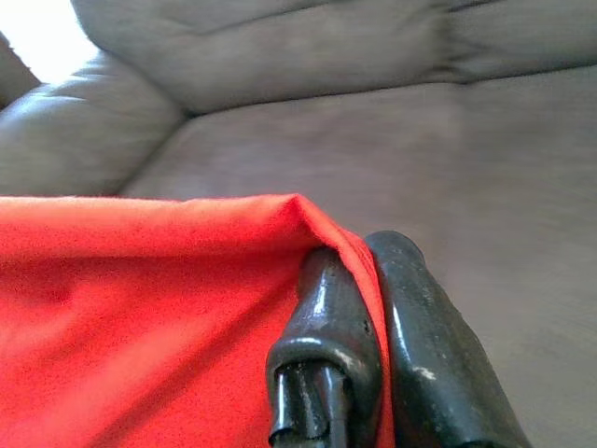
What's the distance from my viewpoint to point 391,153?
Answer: About 431mm.
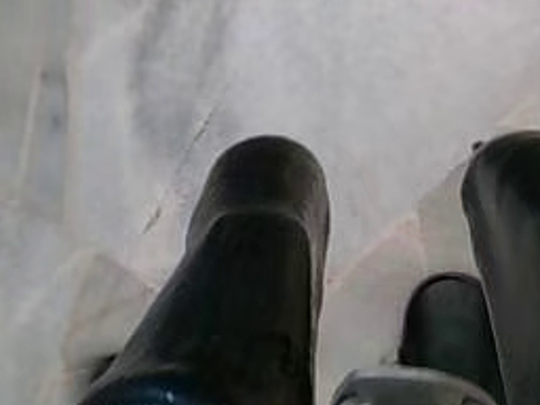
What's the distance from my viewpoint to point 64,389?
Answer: About 715mm.
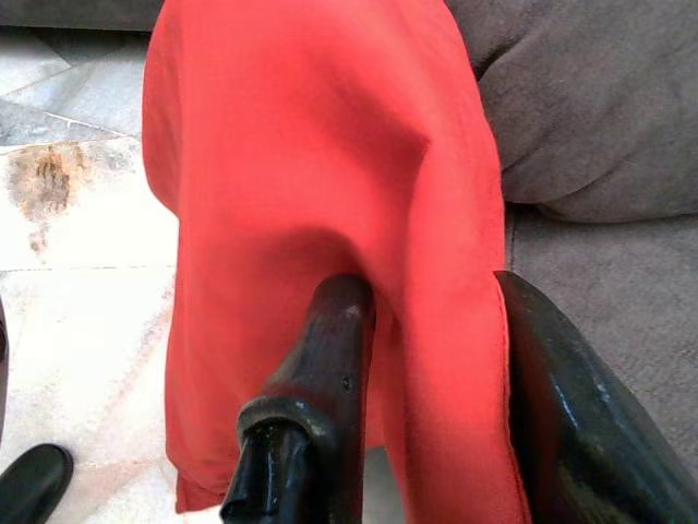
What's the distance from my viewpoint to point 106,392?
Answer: About 545mm.
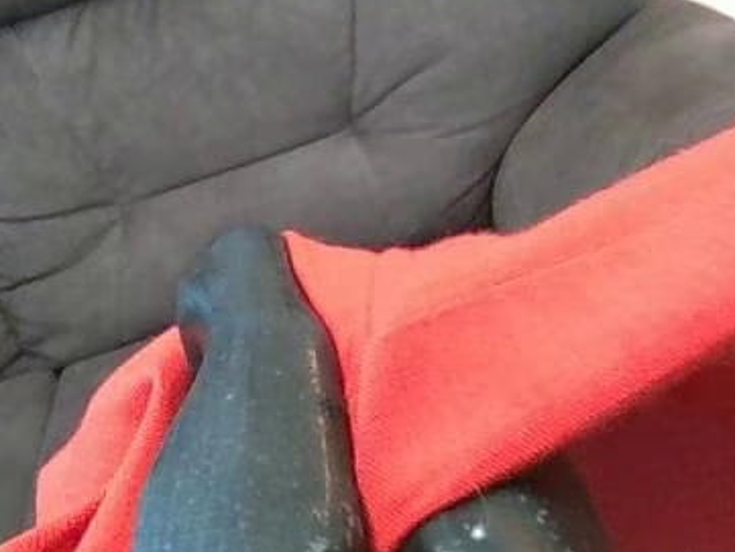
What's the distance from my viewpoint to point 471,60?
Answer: About 757mm.
